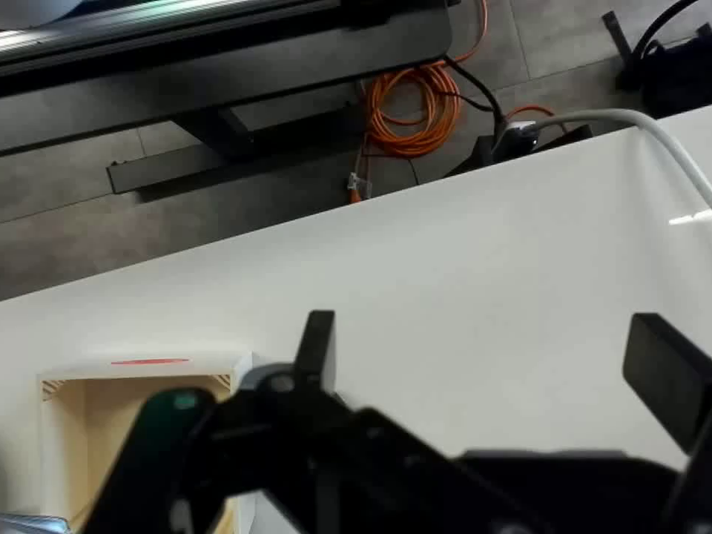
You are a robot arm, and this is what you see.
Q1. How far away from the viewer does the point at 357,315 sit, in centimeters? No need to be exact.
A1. 44 centimeters

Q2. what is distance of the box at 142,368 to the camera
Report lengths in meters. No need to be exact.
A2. 0.38 meters

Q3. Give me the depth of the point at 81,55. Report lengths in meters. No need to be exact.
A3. 0.42 meters

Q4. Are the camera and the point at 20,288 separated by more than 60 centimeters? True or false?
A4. True

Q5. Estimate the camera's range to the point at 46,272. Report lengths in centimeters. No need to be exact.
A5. 131 centimeters

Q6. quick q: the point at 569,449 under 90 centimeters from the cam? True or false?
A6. True

